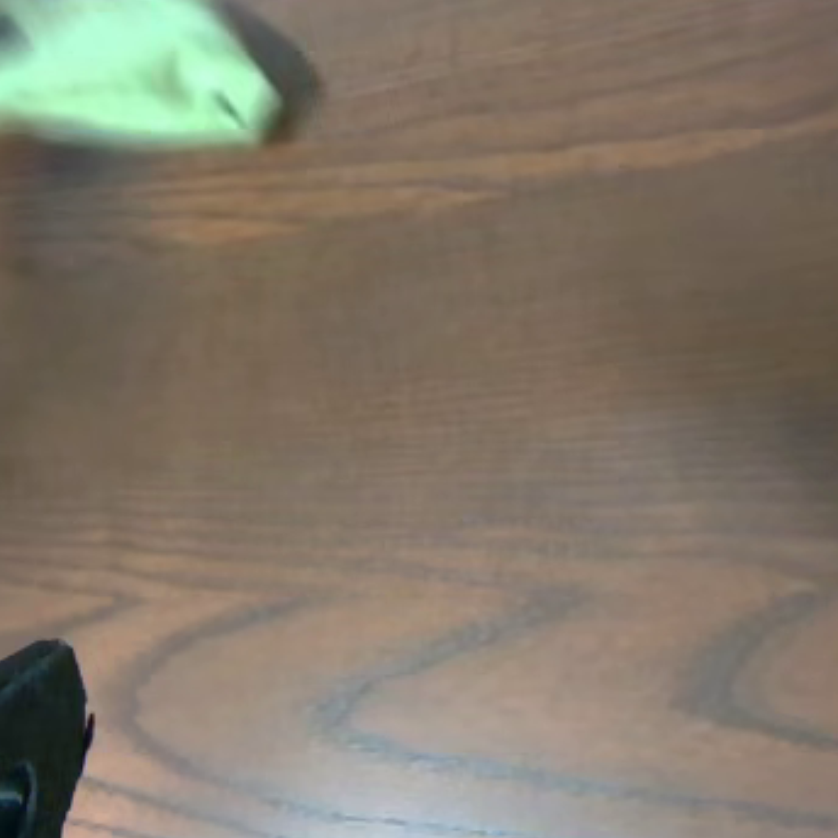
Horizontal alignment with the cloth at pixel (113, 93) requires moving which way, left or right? Left, I think.
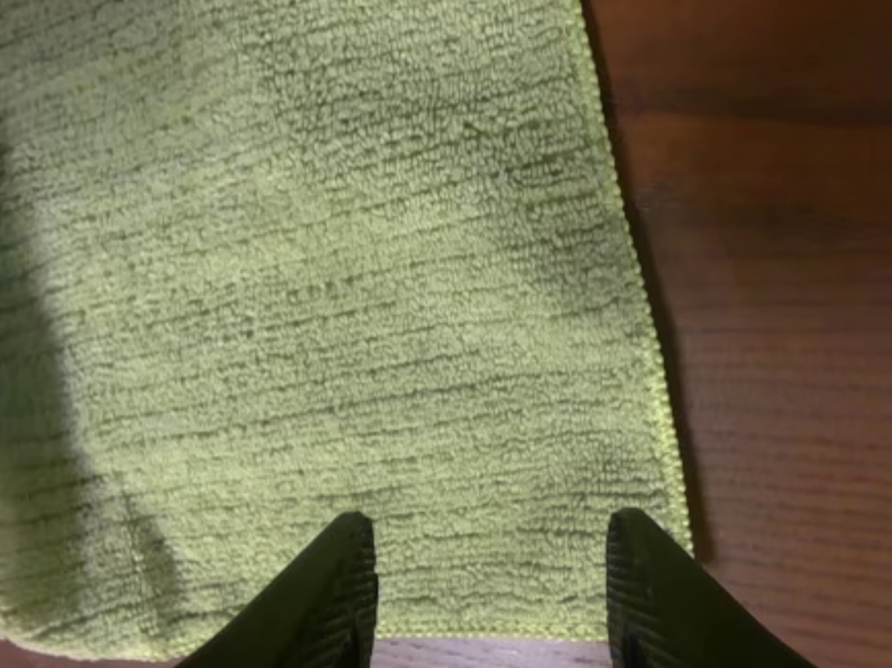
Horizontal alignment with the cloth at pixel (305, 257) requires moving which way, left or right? Left, I think.
